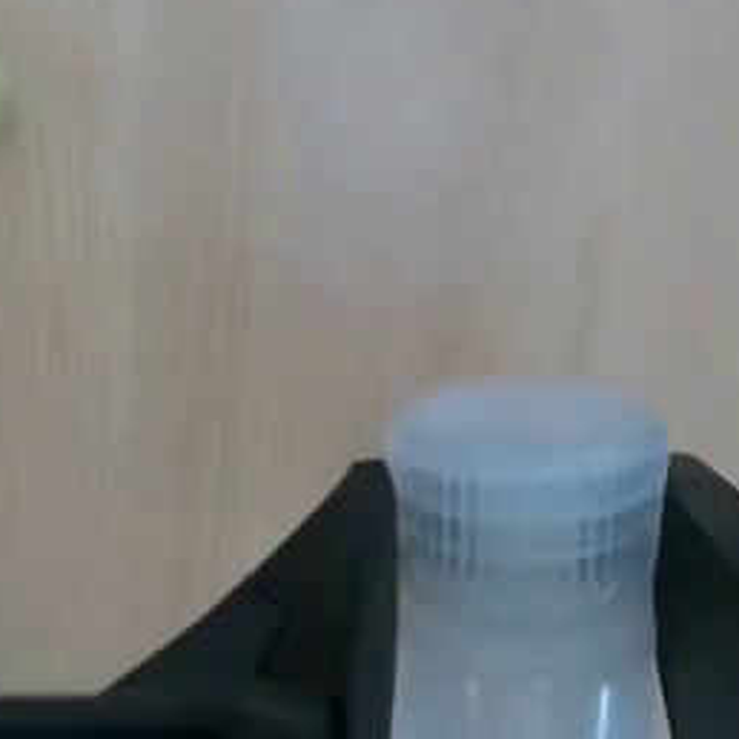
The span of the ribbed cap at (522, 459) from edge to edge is 2.6 centimeters.
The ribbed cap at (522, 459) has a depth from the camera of 9.0 centimeters.
